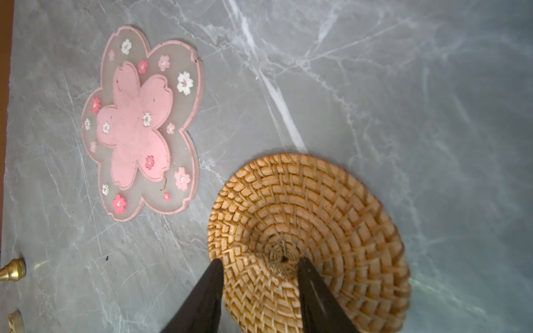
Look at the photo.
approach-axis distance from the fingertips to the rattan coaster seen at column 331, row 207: 1.1 centimeters.
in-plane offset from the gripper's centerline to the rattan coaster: Right: 3.4 centimeters, up: 2.8 centimeters.
